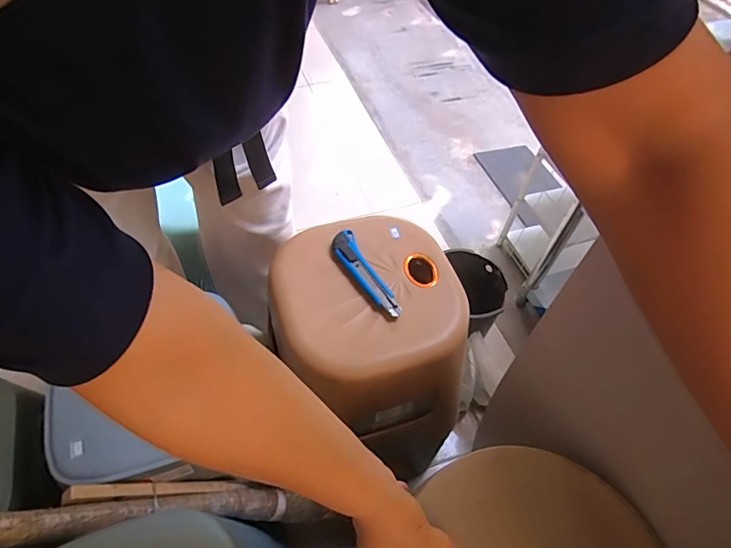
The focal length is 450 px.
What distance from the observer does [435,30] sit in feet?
7.994

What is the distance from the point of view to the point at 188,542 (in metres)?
0.626

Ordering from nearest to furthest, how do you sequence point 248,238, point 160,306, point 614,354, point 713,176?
point 713,176
point 160,306
point 614,354
point 248,238

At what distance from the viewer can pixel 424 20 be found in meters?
2.501

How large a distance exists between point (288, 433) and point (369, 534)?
15.4 centimetres

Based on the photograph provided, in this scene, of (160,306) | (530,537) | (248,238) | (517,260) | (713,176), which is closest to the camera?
(713,176)

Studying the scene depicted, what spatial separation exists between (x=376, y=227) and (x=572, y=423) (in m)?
0.394

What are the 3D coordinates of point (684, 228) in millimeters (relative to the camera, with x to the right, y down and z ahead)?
(151, -22, 214)

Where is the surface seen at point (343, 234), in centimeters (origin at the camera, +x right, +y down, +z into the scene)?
(-3.2, -6.0, 68.6)

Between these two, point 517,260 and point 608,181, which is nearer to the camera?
point 608,181

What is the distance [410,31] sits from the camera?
98.36 inches

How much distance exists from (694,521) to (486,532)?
0.776 feet

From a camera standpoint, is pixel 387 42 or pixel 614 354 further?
pixel 387 42

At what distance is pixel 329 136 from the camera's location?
6.046 feet

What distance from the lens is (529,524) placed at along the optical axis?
1.498 feet

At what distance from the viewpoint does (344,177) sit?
1.689 metres

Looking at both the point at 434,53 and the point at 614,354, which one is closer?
the point at 614,354

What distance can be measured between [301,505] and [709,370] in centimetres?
69.0

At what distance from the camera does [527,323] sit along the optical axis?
1.349m

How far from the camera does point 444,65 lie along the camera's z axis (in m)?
2.202

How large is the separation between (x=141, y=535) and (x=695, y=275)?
67.9 centimetres

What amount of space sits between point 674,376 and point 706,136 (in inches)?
15.47

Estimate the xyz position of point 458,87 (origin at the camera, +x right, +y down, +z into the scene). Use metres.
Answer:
(0.436, -0.877, 2.131)
